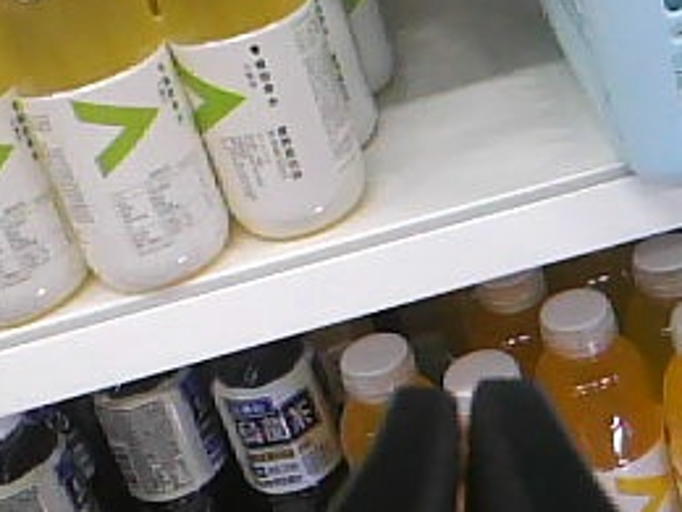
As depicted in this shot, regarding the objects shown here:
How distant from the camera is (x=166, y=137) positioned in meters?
0.556

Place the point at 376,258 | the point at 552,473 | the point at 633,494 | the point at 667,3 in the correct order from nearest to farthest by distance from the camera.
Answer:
the point at 552,473, the point at 667,3, the point at 376,258, the point at 633,494

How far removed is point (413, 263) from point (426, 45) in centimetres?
21.8

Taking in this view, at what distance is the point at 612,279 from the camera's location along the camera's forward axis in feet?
2.363

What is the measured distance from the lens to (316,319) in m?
0.584

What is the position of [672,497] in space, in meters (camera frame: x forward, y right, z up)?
(0.702, 0.179, -0.131)

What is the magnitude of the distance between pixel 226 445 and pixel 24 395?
0.213m

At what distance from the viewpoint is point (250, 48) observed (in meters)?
0.540

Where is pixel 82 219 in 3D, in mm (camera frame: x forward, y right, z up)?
(570, -110, 16)

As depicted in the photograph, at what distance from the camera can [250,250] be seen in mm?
593

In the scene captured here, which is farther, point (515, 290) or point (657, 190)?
point (515, 290)

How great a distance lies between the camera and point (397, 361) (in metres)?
0.697

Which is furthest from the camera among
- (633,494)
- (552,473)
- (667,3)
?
(633,494)

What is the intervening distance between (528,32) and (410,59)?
69 millimetres

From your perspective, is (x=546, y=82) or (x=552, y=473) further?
(x=546, y=82)

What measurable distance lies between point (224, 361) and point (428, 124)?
190mm

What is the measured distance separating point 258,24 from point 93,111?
0.076 meters

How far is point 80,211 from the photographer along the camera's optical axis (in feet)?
1.862

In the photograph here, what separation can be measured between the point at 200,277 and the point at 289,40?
116mm

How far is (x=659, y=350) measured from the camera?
2.256 ft

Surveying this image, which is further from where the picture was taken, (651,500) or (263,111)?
(651,500)

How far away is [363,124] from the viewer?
647 mm

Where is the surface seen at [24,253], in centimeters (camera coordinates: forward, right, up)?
(57.7, -13.5, 0.2)
